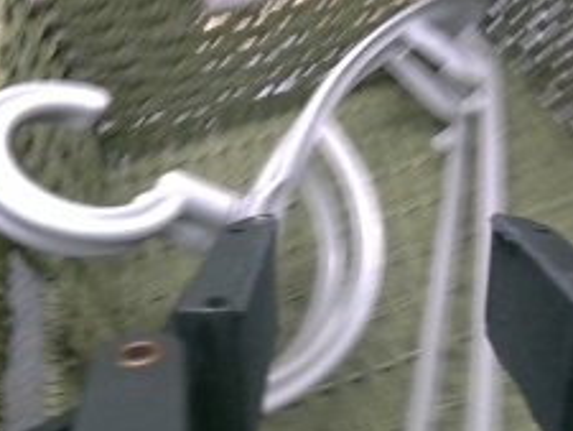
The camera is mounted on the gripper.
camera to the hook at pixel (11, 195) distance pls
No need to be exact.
roughly 16 centimetres
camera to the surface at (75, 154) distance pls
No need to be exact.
roughly 27 centimetres
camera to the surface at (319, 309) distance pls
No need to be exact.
roughly 24 centimetres
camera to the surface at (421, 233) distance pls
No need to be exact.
roughly 27 centimetres
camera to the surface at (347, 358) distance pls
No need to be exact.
roughly 24 centimetres
